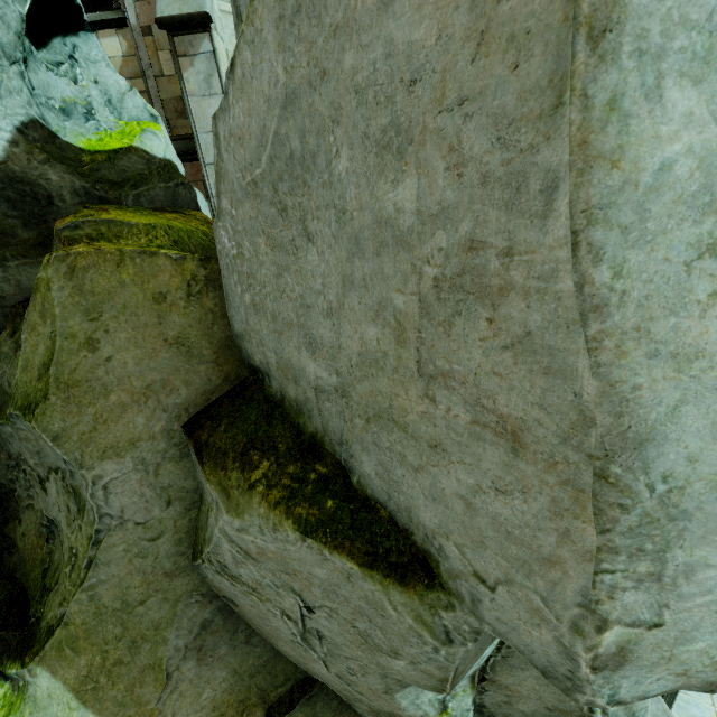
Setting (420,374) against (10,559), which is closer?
(420,374)

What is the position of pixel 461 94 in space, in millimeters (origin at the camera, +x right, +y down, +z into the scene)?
(302, -778, 1058)

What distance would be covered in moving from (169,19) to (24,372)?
252 inches

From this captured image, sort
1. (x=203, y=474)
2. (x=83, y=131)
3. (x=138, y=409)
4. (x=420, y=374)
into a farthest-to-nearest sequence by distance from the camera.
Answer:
(x=83, y=131) → (x=138, y=409) → (x=203, y=474) → (x=420, y=374)

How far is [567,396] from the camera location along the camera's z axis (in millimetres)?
1102

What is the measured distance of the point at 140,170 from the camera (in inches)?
170

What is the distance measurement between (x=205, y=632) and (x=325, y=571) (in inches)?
74.8

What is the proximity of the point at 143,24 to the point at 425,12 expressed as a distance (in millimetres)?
8472

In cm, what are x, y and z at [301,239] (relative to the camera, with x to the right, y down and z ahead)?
(-33, -69, 208)

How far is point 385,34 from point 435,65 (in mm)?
248

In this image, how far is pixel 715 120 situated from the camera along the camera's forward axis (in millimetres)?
855

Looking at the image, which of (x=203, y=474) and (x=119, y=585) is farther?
(x=119, y=585)

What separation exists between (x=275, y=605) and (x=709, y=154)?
130 inches

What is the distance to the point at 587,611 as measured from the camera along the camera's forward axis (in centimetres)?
130

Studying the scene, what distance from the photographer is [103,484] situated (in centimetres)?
291

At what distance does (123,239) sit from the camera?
3457 mm

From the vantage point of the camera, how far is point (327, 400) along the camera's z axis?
7.79ft

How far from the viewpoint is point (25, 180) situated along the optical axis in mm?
3480

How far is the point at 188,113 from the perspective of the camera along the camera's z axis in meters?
6.61

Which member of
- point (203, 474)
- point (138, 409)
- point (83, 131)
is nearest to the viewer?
point (203, 474)

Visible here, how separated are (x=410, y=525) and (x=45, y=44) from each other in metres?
5.97

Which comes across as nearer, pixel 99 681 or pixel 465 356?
pixel 465 356

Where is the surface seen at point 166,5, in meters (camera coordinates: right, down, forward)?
(-3.17, -5.83, 5.91)
